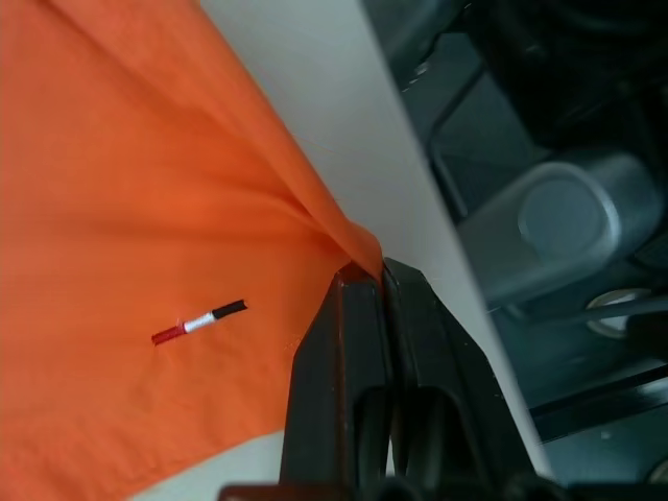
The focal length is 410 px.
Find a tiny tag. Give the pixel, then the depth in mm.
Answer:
[199, 320], 130 mm

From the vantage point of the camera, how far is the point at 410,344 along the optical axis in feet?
0.216

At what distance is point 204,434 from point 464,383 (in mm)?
99

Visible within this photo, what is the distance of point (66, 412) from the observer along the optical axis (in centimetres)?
13.8

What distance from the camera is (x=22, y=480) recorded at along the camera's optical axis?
5.34 inches

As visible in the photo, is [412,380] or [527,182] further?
[527,182]

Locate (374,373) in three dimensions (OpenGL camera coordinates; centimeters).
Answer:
(0.6, -1.8, -6.2)

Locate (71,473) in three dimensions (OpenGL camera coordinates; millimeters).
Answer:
(-85, -72, -131)

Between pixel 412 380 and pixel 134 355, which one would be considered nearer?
pixel 412 380

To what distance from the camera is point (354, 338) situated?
6.6 cm

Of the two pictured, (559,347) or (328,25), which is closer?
(328,25)

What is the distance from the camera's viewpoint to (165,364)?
0.440 feet

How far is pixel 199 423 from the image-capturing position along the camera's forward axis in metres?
0.130

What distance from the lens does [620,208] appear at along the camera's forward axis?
285 millimetres

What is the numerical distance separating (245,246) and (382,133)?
77 mm

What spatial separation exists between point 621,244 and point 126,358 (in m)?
0.318

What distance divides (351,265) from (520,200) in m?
0.267

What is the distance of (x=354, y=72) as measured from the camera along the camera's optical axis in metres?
0.169
